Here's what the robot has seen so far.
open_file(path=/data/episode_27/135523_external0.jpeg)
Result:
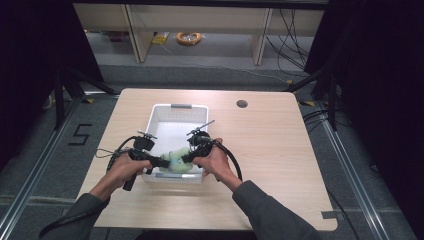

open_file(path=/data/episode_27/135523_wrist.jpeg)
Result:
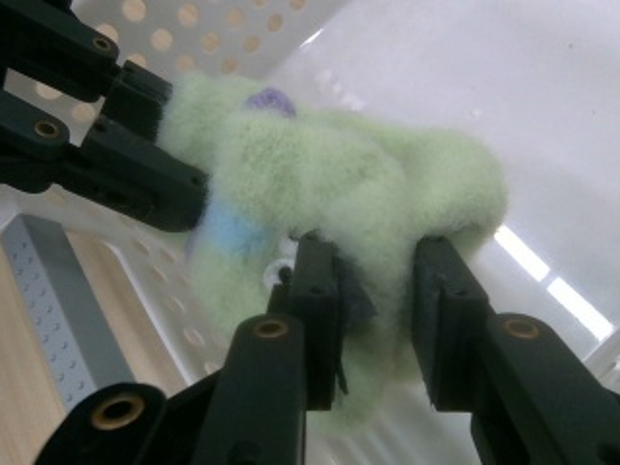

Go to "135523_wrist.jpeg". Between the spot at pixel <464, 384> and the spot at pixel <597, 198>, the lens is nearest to the spot at pixel <464, 384>.
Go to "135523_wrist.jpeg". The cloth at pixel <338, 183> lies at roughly 4 inches from the camera.
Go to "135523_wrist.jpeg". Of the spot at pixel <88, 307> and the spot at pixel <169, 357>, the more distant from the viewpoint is the spot at pixel <169, 357>.
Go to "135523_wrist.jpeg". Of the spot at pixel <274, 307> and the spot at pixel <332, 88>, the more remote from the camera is the spot at pixel <332, 88>.
